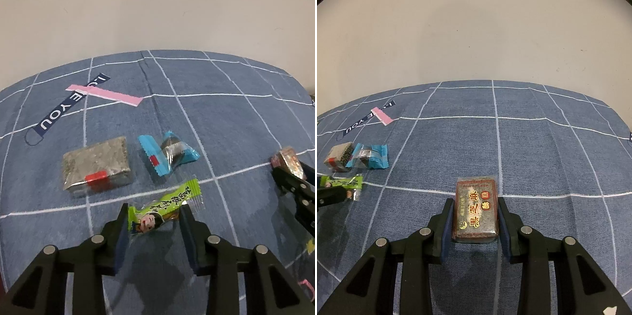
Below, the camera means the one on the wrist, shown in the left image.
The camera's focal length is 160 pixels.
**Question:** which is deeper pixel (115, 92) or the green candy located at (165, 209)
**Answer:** Pixel (115, 92).

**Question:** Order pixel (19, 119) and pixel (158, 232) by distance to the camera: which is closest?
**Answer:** Pixel (158, 232).

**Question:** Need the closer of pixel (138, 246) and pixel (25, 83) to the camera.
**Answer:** Pixel (138, 246).

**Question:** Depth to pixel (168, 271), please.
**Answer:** 11.0 cm.

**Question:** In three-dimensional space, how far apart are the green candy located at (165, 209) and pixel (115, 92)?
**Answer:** 17.8 cm.

